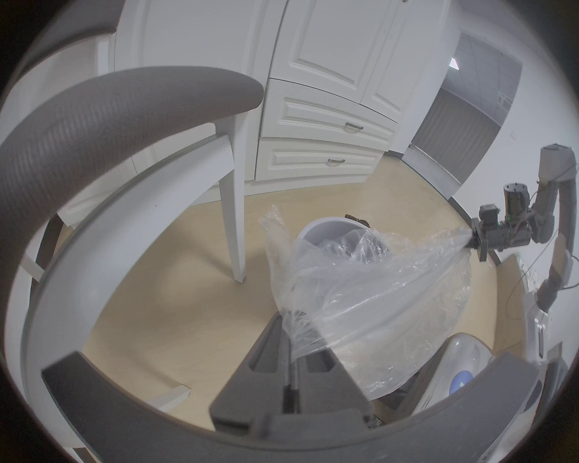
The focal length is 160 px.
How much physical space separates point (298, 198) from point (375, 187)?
2.164 ft

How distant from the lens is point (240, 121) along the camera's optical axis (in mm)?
129

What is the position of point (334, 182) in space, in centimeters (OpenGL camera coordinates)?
(26.0, 28.6, -85.6)

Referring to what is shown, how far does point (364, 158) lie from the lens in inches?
30.46

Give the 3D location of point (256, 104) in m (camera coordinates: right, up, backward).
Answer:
(-0.027, 0.106, -0.106)

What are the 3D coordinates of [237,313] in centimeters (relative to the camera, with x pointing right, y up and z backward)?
(-13.7, -21.3, -36.8)

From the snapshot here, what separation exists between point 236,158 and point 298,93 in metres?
0.415

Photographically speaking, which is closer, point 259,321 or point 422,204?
point 259,321

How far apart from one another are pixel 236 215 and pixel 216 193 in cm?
42.8

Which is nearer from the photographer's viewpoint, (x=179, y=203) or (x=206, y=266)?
(x=179, y=203)

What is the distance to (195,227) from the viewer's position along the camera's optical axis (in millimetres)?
499

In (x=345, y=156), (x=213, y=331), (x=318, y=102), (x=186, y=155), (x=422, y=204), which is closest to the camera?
(x=186, y=155)

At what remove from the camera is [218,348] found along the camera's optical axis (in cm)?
30.2

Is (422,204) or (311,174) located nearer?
(311,174)

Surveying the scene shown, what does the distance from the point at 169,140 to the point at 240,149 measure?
1.216ft

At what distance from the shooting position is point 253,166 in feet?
1.774

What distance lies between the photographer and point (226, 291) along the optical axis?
0.397 m

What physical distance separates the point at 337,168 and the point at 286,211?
1.233 ft

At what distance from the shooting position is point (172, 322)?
30.5 cm

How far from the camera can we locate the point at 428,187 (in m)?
1.522

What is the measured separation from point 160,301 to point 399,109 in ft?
4.115

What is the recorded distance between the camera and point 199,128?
352 millimetres

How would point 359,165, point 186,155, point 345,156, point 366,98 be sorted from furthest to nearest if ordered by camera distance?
point 359,165 > point 345,156 > point 366,98 > point 186,155
